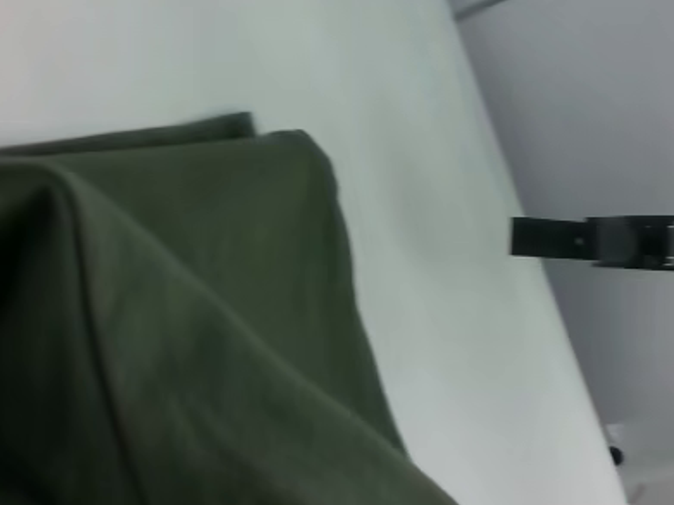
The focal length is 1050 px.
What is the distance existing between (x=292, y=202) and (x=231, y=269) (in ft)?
0.226

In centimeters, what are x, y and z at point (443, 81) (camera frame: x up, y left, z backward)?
(12.7, -7.9, -77.8)

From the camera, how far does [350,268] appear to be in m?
0.534

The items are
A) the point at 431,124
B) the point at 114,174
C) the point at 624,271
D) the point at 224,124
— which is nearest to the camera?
the point at 114,174

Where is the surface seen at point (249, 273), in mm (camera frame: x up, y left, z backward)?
(-9, 38, -449)

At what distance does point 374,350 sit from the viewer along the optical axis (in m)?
0.558

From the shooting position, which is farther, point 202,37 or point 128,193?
point 202,37

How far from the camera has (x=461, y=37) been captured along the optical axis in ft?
2.896

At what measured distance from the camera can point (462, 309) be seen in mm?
678

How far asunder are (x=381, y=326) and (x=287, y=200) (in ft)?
0.375

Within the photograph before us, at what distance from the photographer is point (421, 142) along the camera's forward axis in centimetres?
70.4

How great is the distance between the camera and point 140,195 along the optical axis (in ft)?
1.308

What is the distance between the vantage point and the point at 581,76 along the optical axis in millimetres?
860

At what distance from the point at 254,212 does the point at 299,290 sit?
45 millimetres

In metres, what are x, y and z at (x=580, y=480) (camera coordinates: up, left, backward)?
(-0.160, -0.170, -0.762)

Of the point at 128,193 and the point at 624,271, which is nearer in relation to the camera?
the point at 128,193

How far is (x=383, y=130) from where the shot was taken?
65.6 centimetres

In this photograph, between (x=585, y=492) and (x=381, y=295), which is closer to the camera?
(x=381, y=295)

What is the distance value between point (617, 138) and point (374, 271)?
356 mm

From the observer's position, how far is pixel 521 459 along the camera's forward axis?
68.3 cm

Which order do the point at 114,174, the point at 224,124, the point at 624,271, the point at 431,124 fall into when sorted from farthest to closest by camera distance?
the point at 624,271 > the point at 431,124 > the point at 224,124 > the point at 114,174

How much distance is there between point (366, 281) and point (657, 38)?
15.47 inches
